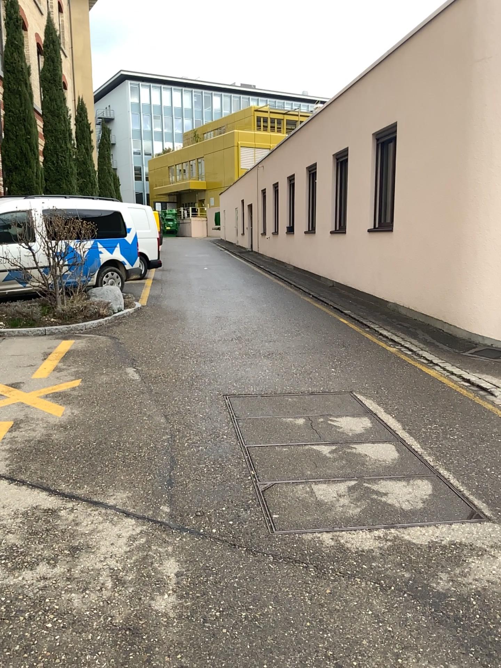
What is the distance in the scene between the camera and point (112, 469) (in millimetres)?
3455

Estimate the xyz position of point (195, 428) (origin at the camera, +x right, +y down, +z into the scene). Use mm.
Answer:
(-405, 763, 4188)

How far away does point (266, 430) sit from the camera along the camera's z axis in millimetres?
4195

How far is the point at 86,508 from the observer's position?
297 centimetres

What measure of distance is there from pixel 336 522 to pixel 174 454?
4.12 ft

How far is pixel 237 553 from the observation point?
8.60ft

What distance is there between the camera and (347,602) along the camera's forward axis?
230 centimetres

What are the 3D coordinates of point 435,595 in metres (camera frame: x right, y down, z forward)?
(0.79, 1.14, 2.36)

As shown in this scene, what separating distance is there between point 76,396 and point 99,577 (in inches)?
101

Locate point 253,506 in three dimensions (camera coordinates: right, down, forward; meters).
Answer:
(0.02, 0.99, 3.07)

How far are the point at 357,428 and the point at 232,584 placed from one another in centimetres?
210

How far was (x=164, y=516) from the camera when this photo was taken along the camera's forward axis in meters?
2.92

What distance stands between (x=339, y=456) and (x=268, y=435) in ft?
1.91

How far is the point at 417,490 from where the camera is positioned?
10.8 feet

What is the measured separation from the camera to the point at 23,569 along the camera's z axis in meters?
2.44

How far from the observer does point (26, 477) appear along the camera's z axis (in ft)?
10.9

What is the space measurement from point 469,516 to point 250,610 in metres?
1.43
